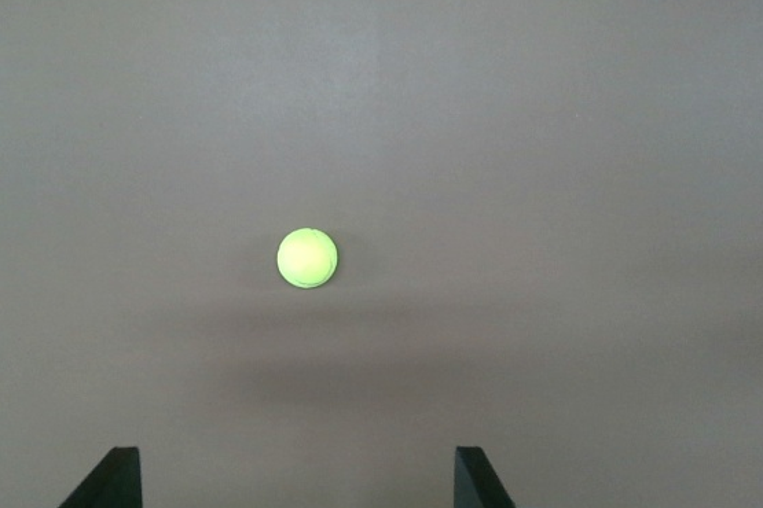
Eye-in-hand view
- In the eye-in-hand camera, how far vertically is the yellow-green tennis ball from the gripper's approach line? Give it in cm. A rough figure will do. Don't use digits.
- Up by three centimetres.
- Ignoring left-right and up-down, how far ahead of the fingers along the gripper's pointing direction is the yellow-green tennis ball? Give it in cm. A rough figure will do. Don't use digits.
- Forty-one centimetres.
